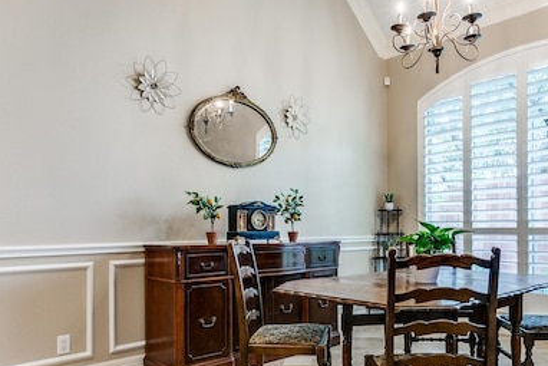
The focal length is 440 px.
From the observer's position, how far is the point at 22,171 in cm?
314

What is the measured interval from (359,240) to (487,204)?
1480mm

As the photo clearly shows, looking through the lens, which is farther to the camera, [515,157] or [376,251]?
[376,251]

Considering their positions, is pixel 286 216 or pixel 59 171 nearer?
pixel 59 171

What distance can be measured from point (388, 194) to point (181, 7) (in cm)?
299

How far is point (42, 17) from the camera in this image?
328 cm

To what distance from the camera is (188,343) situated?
3122mm

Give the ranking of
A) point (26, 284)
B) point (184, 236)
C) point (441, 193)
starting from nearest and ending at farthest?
1. point (26, 284)
2. point (184, 236)
3. point (441, 193)

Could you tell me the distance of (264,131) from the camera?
4315mm

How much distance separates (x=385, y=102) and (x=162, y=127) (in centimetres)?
293

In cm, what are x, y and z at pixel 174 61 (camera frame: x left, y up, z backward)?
(78, 98, -384)

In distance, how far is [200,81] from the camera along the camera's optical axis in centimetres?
396

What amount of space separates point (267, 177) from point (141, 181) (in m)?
1.20

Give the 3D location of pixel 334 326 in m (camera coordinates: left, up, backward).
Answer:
(-0.57, -1.34, -4.00)

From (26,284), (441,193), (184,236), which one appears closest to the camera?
(26,284)

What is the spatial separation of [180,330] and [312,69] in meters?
2.98

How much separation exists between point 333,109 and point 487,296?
3.61m

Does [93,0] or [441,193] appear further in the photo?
[441,193]

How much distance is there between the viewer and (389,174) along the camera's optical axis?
544 centimetres

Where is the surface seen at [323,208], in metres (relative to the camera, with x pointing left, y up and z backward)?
(-0.55, -0.28, -4.75)

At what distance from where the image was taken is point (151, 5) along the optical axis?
148 inches

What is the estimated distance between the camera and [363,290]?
6.97 feet

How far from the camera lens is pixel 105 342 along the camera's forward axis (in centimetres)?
335
